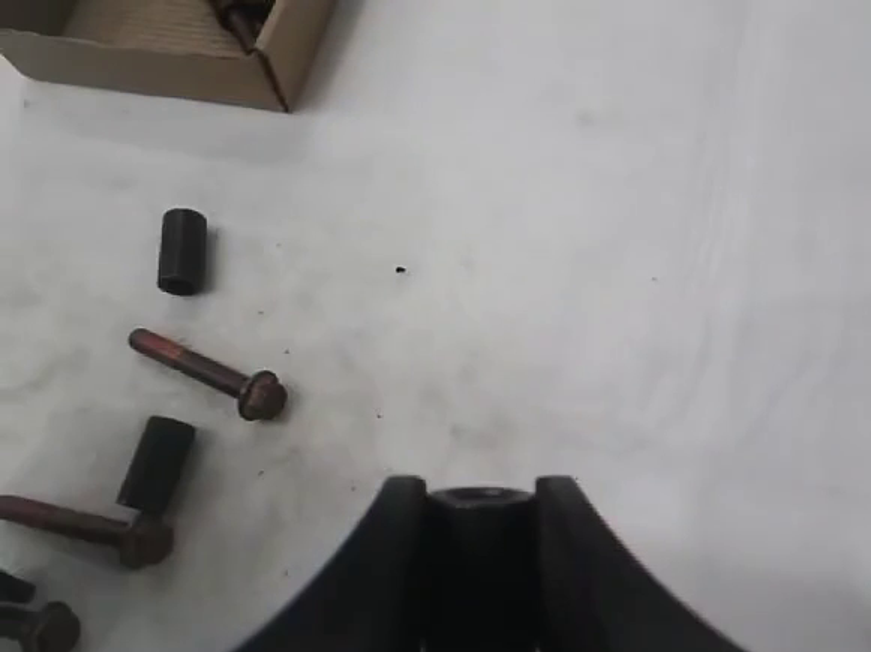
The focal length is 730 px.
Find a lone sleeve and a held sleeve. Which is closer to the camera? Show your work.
Lone sleeve: pixel (182, 249), depth ~ 31.2 cm
Held sleeve: pixel (480, 586), depth ~ 10.2 cm
Compare the depths: 10.2 < 31.2
Answer: held sleeve
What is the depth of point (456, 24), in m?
0.363
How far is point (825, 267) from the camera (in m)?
0.289
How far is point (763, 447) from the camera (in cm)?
26.5
